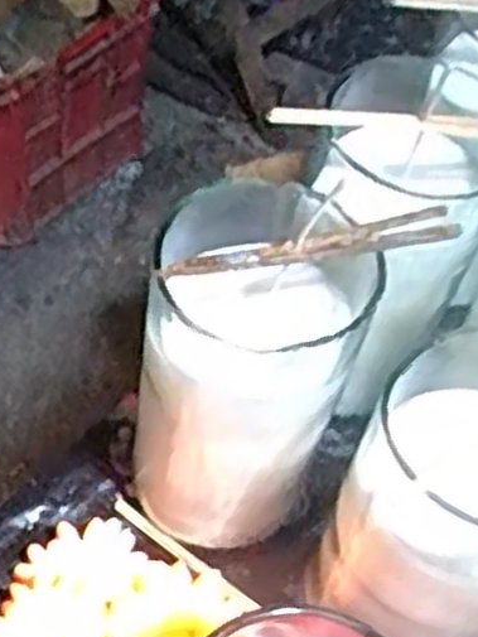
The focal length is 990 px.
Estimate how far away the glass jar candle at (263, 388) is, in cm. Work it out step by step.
Edges: (306, 189), (166, 533)
Real span ≈ 12.8 cm
Span in the image = √((306 - 166)² + (533 - 189)²) = 371 px
Depth = focal length × real span / span in the image = 990 × 12.8 / 371 = 34.2 cm
